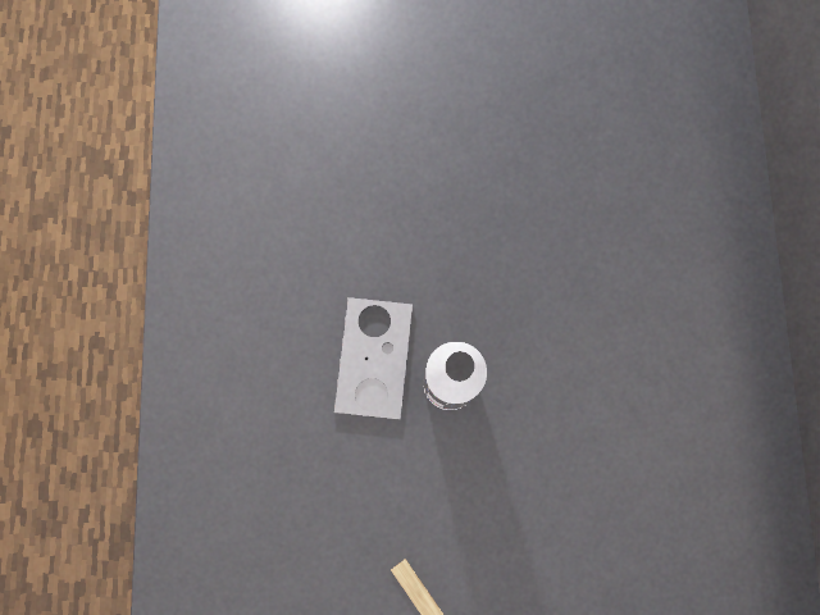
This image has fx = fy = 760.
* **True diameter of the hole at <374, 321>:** 41 mm
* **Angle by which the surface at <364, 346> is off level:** 0 degrees
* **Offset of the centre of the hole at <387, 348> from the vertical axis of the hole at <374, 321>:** 38 mm
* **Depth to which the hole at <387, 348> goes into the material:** 9 mm
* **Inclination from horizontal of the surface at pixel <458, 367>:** 0 degrees
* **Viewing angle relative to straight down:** 11 degrees
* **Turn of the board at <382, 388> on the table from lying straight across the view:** 84 degrees
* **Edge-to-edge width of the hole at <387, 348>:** 15 mm
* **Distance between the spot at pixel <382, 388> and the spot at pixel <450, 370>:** 191 mm
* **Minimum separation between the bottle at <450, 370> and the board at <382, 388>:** 23 mm
